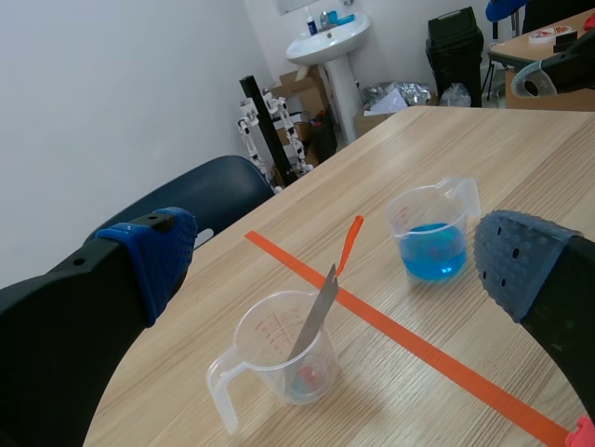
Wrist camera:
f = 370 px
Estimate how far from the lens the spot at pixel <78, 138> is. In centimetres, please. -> 135.8 cm
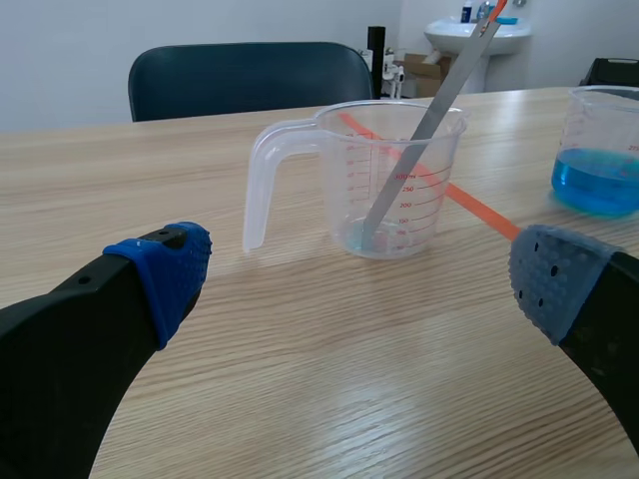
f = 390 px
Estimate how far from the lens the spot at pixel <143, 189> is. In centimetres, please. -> 35.2 cm
